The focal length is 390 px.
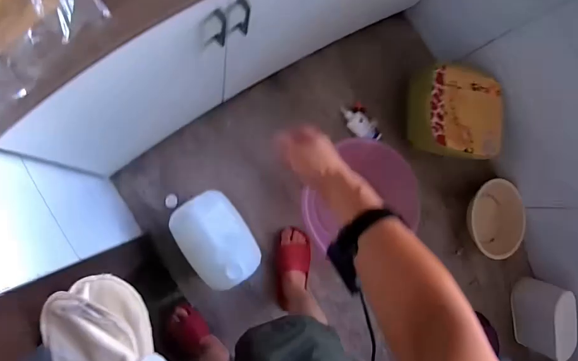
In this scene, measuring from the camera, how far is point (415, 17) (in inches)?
45.53

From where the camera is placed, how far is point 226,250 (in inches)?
32.47

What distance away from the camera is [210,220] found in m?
0.831

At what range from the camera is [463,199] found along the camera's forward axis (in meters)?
1.240

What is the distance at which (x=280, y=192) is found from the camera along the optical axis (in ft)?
3.820

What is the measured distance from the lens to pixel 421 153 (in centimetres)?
121.2

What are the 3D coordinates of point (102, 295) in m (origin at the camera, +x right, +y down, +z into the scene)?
(-0.201, 0.121, 0.370)

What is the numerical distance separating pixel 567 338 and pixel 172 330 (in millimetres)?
1364

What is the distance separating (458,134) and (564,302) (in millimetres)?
688

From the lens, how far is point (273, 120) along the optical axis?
3.929ft

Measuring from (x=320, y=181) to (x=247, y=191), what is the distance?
0.741 m

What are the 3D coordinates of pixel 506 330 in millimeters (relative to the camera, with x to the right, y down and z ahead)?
(900, 537, 1291)

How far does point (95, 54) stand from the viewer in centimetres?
42.0

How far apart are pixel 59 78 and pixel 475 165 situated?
120.5 cm

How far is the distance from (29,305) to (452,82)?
117.0cm

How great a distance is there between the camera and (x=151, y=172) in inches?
43.81

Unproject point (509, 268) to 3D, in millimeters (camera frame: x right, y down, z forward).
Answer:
(866, 290, 1296)
